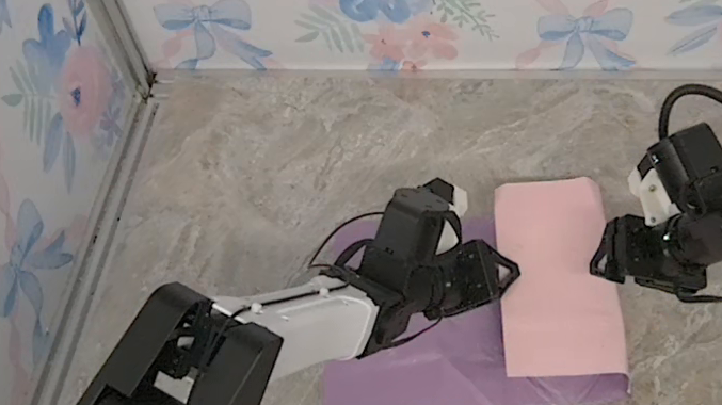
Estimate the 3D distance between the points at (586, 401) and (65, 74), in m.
0.803
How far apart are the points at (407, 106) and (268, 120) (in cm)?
21.0
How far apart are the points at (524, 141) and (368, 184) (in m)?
0.237
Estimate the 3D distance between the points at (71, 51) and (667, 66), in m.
0.886
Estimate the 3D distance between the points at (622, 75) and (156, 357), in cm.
92.9
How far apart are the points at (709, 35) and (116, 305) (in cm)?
92.8
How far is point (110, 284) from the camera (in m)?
1.020
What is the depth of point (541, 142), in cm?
117.4
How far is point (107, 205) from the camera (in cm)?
113.9
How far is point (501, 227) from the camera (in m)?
0.976
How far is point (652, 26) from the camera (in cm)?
122.5
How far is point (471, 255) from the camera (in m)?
0.847
